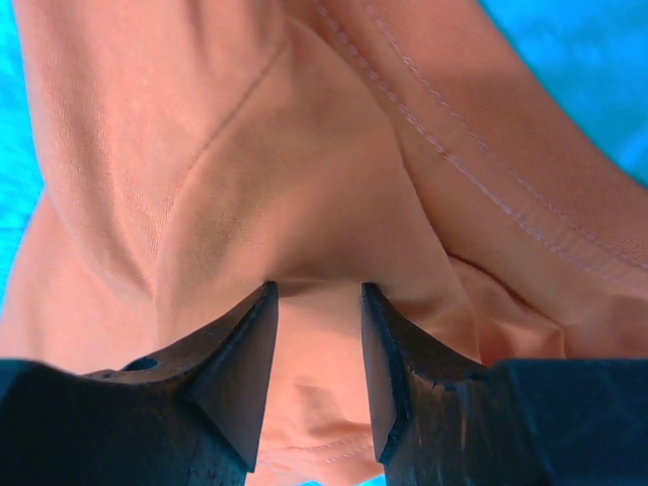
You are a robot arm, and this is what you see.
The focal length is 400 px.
The left/right displacement of the cloth at pixel (230, 146) relative to the tool tip is 2.4 cm to the left.
Depth-wise, along the approach, the cloth at pixel (230, 146) lies in front of the fingers by 1.3 cm.
